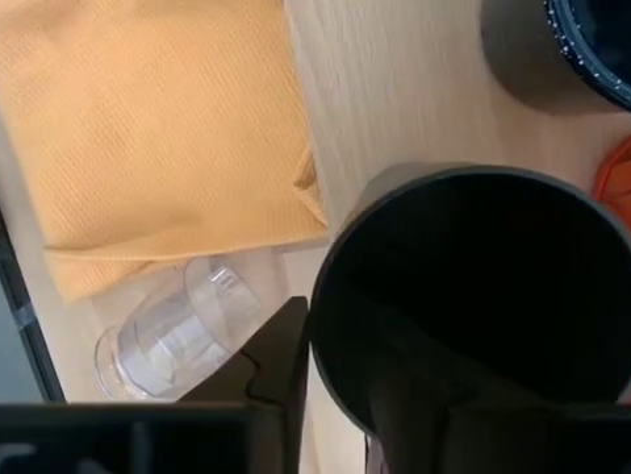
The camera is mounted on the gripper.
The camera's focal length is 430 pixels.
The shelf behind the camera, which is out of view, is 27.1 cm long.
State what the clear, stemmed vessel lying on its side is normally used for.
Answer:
It is normally used for holding a drink.
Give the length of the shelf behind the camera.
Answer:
27.1 cm
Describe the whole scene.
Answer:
A folded orange cloth lies on a light wood-grain surface, with a clear glass on its side next to it. A large, dark, round container is close to the camera by the gripper's dark fingers. Part of a dark container with a speckled rim and part of a red-orange object show at the right edge.
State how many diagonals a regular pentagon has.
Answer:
A regular pentagon has five diagonals.
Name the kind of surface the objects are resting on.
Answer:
A light wood-grain surface
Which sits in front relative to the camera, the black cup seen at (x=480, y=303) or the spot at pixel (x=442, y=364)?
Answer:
the spot at pixel (x=442, y=364)
